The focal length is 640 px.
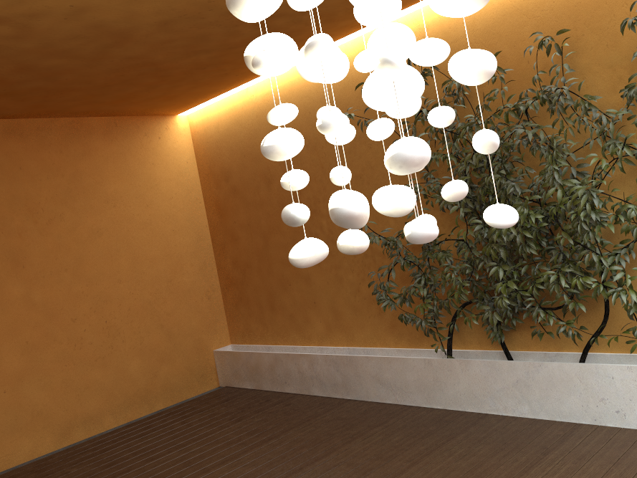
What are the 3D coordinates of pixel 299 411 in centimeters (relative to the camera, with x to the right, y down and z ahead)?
(-16, 147, 543)

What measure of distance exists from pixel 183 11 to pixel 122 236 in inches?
119

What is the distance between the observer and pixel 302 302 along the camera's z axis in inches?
242

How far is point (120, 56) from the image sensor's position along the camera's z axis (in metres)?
4.48

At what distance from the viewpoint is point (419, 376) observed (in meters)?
4.97

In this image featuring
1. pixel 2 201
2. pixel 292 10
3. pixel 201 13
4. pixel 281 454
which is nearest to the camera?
pixel 201 13

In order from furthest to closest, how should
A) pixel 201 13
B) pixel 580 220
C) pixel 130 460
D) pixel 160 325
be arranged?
pixel 160 325
pixel 130 460
pixel 201 13
pixel 580 220

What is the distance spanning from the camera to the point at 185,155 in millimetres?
6923

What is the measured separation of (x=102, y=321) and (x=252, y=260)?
5.24 ft

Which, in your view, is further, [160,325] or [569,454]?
[160,325]

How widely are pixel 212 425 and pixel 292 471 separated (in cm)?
154

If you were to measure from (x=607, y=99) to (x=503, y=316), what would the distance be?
60.8 inches

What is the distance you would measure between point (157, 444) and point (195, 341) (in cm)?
165

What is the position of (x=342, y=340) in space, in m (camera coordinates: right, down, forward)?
(0.22, 0.93, 5.84)

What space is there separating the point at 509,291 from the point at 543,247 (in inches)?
18.1

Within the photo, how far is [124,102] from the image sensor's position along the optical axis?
5.88 meters

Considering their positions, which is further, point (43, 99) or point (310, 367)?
point (310, 367)

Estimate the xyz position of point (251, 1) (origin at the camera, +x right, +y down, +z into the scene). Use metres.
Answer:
(-0.17, -0.59, 1.56)

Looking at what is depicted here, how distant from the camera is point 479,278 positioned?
4519 millimetres

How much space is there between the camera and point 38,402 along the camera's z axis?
5.57m

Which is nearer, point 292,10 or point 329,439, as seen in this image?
point 292,10

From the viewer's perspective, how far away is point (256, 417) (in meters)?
5.49

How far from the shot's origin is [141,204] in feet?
21.3
